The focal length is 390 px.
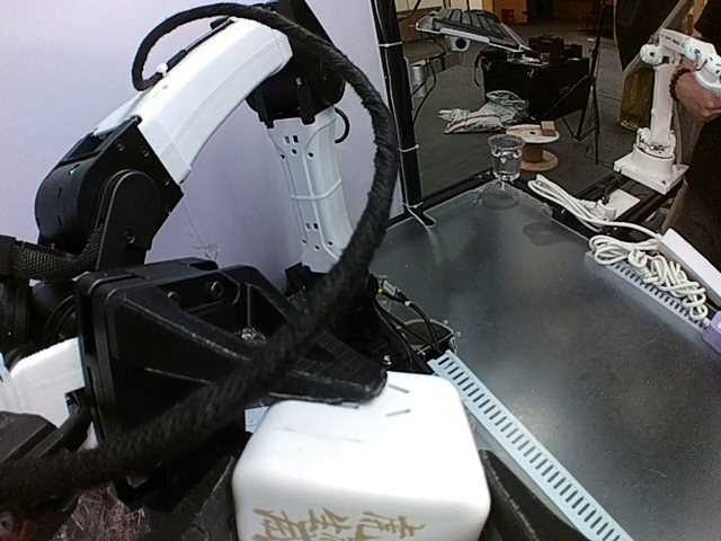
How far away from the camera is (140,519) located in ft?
1.287

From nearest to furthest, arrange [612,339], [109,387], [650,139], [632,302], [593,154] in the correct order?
1. [109,387]
2. [612,339]
3. [632,302]
4. [650,139]
5. [593,154]

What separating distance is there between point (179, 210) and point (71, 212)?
45.4 centimetres

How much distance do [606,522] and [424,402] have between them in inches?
15.69

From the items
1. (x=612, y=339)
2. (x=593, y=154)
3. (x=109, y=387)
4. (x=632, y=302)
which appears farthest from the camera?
(x=593, y=154)

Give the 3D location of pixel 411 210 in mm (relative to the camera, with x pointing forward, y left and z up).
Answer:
(790, -126, 127)

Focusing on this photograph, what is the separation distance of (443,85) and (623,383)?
4113mm

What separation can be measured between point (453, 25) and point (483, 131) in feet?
8.902

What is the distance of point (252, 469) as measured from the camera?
0.234ft

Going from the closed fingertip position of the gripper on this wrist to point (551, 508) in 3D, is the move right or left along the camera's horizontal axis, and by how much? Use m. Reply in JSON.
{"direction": "right", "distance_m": 0.038}

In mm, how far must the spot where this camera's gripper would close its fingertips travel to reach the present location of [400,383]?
29

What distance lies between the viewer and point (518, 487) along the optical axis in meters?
0.075

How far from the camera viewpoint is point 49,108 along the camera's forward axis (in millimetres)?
410

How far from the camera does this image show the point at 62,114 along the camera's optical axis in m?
0.425

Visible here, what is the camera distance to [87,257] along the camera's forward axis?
15.2 centimetres

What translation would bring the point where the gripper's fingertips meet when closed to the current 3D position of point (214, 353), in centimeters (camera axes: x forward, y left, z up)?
(0.6, 3.9, 3.2)

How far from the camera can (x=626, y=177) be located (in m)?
0.748

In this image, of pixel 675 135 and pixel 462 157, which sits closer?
pixel 675 135

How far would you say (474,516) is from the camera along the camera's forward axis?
0.067m

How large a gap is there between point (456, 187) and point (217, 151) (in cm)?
53.3

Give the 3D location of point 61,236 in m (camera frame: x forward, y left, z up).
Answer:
(0.167, 0.156, 0.019)

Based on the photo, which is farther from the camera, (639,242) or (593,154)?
(593,154)

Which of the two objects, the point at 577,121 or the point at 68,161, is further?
the point at 577,121

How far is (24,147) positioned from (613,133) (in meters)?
3.783

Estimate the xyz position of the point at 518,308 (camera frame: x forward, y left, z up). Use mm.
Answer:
(558, -259, -56)

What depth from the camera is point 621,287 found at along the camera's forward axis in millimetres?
536

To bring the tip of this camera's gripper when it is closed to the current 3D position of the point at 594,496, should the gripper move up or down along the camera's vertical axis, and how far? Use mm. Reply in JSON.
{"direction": "down", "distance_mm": 195}
